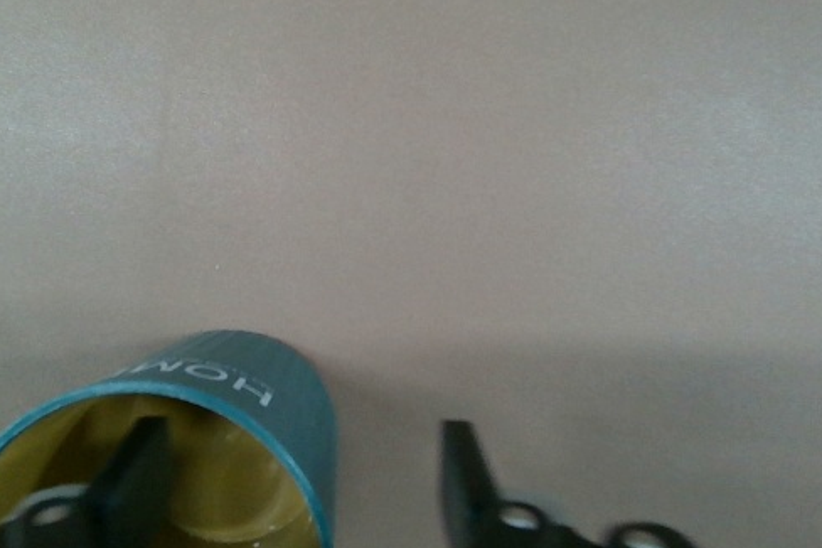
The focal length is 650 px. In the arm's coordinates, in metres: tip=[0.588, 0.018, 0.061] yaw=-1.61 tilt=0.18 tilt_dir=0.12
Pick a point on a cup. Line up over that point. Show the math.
Cup: pixel (261, 403)
Going straight down, the gripper lands at: (309, 449)
Error right in the picture ≈ -0.012 m
Error up in the picture ≈ 0.013 m
Picture right, in the arm's axes = (cos(yaw), sin(yaw)) = (cos(-1.61), sin(-1.61)) = (-0.039, -0.999)
Picture up, in the arm's axes = (-sin(yaw), cos(yaw)) = (0.999, -0.039)
Move = error right · picture right + error up · picture up = -0.012 · (-0.039, -0.999) + 0.013 · (0.999, -0.039) = (0.013, 0.011) m
Goal = tip + move = (0.588, 0.018) + (0.013, 0.011) = (0.601, 0.029) m
Length of the move = √(0.013² + 0.011²) = 0.017 m
Lined up to begin with (within 0.02 m)? 0.017 < 0.02, so yes
